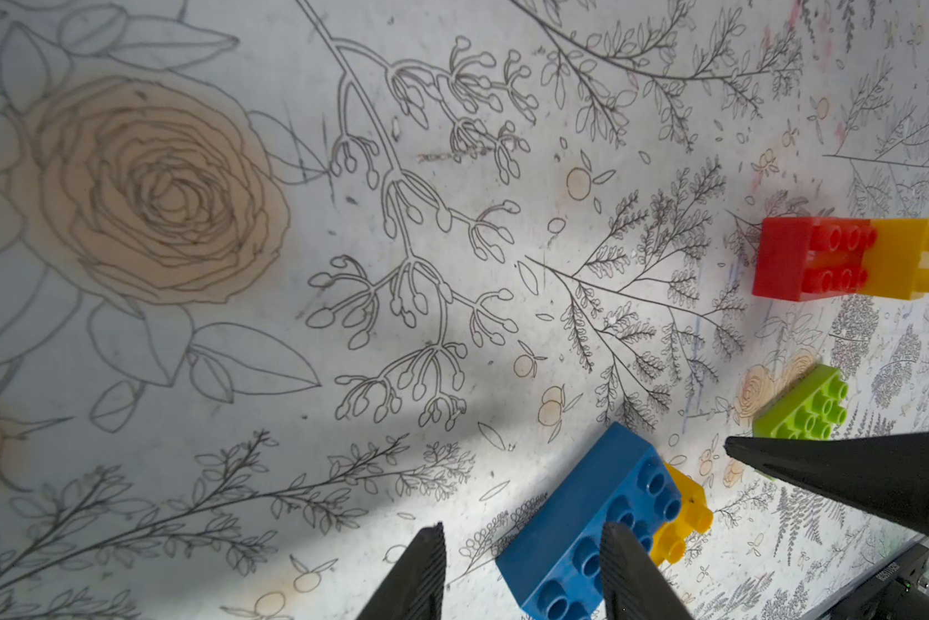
Input: Lining up with the red rectangular plastic brick at column 798, row 258 — what's the left/right and up/down move for the gripper, in inches?
Output: 4.4 in right, 1.7 in up
Input: The lime-green studded brick at column 802, row 409 sideways from the fingers: how far, in inches?
Output: 5.8 in right
Input: Estimate how much forward motion is left before the fingertips come level with the red rectangular plastic brick at column 798, row 258. I need it in inches.
Output: 3.3 in
Input: What is the distance between the camera and the lime-green studded brick at column 802, row 409, in inches?
Output: 7.6 in
